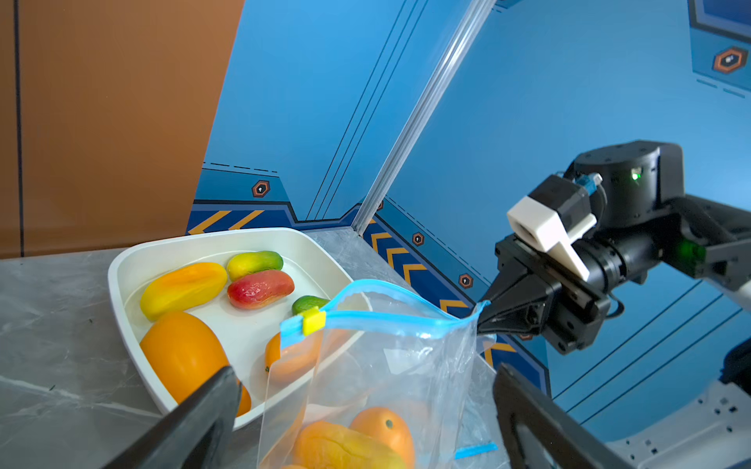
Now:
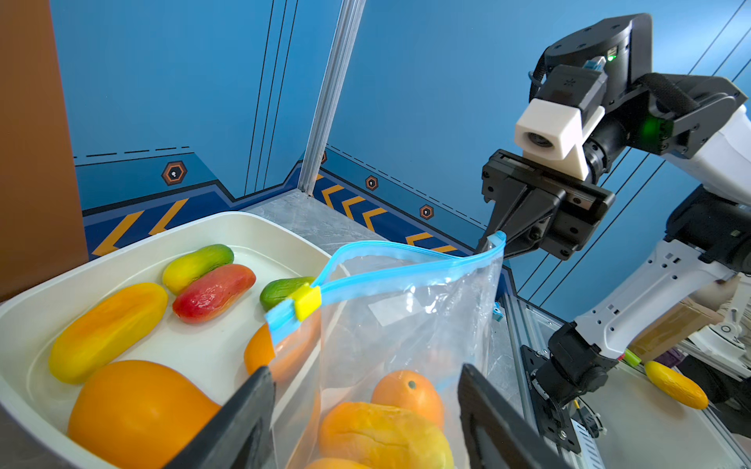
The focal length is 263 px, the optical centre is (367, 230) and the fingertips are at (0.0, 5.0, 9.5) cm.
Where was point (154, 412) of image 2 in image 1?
[193, 361]
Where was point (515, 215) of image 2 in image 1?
[509, 292]
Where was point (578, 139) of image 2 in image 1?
[562, 238]
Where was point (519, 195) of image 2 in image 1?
[518, 276]
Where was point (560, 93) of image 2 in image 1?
[545, 197]
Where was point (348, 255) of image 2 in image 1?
[357, 289]
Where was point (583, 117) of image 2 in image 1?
[565, 220]
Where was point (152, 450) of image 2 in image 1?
[183, 387]
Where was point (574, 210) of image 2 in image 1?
[571, 305]
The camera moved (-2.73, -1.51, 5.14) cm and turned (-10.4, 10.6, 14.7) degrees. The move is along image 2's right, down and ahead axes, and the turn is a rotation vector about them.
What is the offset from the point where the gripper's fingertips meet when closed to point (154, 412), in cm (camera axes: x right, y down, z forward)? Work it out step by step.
In image 1: (193, 361)
Lens distortion: small
Corrected for the turn = (193, 361) rotated by (10.4, -10.6, -14.7) degrees = (171, 366)
Shift in y = 366 − 412 = -46 px
Pixels from centre = 366 − 230 = 136 px
Depth = (focal length × move down − pixels from centre × move ahead) ÷ shift = (263 × (-1.51) − 136 × 5.14) ÷ (-46) = (-397.13 − 699.04) ÷ (-46) = -1096.17 ÷ (-46) = 23.8 cm
Right of the camera ≈ -19.3 cm
Down from the camera ≈ 15.4 cm
Offset = (right, down, depth) − fingertips = (-19.3, 15.4, 23.8) − (0.0, 5.0, 9.5) = (-19.3, 10.4, 14.3) cm
Would closing now pinch that exact spot? no
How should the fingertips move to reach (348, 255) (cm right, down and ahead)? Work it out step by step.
In image 1: (357, 289)
Lens distortion: small
Corrected for the turn = (357, 289) rotated by (10.4, -10.6, -14.7) degrees = (318, 248)
Shift in x = 318 − 348 = -30 px
Pixels from centre = 318 − 367 = -49 px
Depth = (focal length × move right − pixels from centre × move ahead) ÷ shift = (263 × (-2.73) − (-49) × 5.14) ÷ (-30) = (-717.99 − (-251.86)) ÷ (-30) = -466.13 ÷ (-30) = 15.5 cm
Right of the camera = (x − centre x) × depth ÷ focal length = (348 − 367) × 15.5 ÷ 263 = -1.1 cm
Down from the camera = (y − centre y) × depth ÷ focal length = (255 − 230) × 15.5 ÷ 263 = 1.5 cm
Offset = (right, down, depth) − fingertips = (-1.1, 1.5, 15.5) − (0.0, 5.0, 9.5) = (-1.1, -3.5, 6.0) cm
Would closing now pinch that exact spot? no
